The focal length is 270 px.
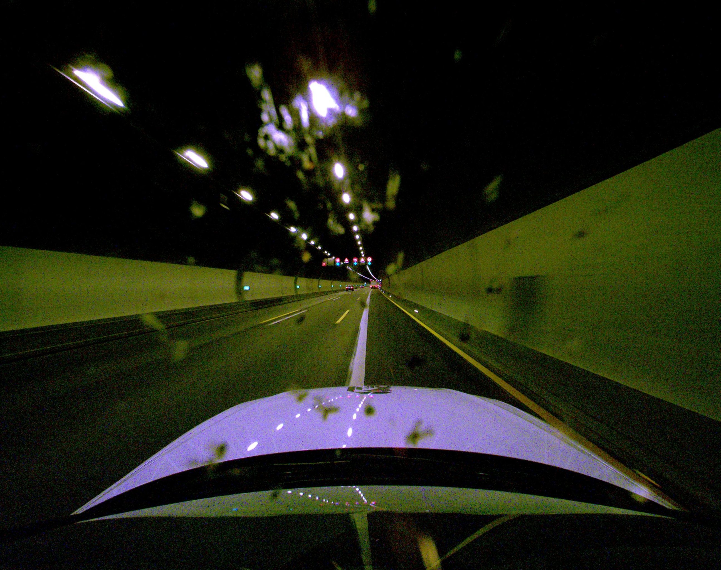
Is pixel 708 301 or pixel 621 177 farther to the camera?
pixel 621 177

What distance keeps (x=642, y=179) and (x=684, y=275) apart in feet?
4.28

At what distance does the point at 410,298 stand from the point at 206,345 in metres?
18.7

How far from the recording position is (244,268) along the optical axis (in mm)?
27336

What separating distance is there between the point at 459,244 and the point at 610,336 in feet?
22.9

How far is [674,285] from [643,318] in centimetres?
55

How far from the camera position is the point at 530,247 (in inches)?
245

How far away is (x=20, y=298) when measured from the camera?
33.1 feet

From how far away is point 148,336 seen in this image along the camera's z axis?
26.5 ft

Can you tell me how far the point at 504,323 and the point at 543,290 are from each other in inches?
64.1

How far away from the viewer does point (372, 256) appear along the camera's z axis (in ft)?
167

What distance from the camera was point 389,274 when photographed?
51691mm

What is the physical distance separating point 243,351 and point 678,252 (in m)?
7.39

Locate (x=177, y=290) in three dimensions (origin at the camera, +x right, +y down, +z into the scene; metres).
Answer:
(-12.70, 0.46, 18.17)

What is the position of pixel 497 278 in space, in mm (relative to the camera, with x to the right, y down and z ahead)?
(3871, -148, 7900)

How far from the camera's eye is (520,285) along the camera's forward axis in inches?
263

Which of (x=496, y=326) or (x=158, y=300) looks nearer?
(x=496, y=326)

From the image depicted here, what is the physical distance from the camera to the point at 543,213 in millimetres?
5521

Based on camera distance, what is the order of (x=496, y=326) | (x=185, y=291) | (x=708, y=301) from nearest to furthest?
(x=708, y=301) < (x=496, y=326) < (x=185, y=291)

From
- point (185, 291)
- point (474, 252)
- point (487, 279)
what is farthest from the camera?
point (185, 291)

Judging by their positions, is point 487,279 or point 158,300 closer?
point 487,279

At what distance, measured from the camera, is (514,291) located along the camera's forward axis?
6907 millimetres

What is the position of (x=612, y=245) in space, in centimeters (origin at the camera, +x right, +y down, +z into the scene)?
(379, -58, 414)
